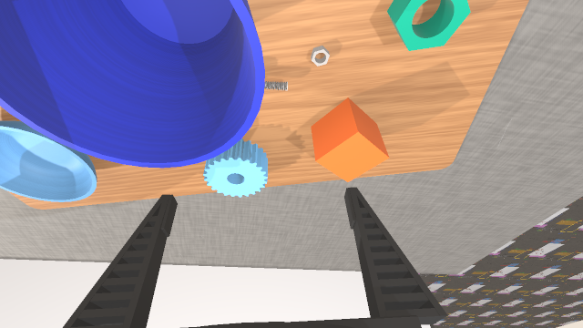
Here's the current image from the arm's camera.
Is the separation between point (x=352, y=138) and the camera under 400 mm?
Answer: yep
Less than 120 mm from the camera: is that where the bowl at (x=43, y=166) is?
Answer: nope
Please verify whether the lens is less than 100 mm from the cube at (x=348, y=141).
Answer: nope
